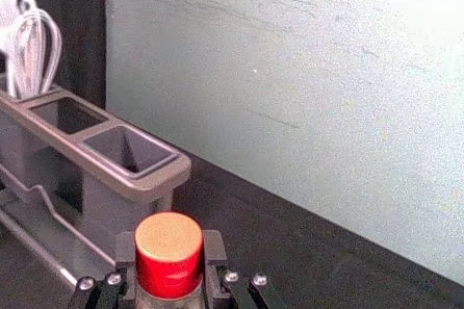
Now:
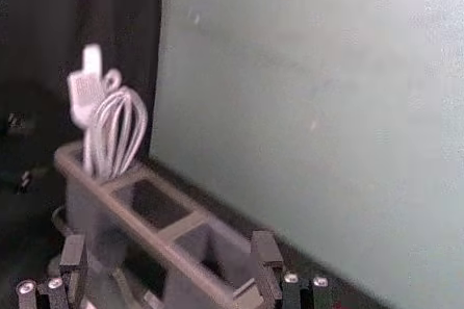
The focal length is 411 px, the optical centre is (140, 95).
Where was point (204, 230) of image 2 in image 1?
[120, 133]
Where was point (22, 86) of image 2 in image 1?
out of view
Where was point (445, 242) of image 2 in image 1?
[377, 167]
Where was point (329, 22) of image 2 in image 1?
out of view
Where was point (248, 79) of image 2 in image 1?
[191, 31]
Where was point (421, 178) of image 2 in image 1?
[353, 108]
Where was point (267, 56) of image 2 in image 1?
[207, 6]
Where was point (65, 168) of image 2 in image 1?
out of view
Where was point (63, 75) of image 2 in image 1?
hidden
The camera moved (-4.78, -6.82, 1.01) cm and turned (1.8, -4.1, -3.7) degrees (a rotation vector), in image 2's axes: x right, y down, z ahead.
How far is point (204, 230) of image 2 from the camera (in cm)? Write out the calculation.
Same point in image 1: (120, 133)
Lens distortion: small
Without the rotation = (120, 133) rotated by (-1.8, 4.1, 3.7) degrees = (147, 146)
Parallax in y = 146 - 230 = -84 px
Pixels from centre = 146 - 95 = 51 px
Depth = (focal length × move down - pixels from centre × move ahead) / parallax = (411 × (-6.82) - 51 × 1.01) / (-84) = (-2803.02 - 51.51) / (-84) = -2854.53 / (-84) = 34.0 cm
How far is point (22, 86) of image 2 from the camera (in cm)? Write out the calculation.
Same point in image 1: out of view, so can't triangulate
Depth by eye ≈ 90.6 cm
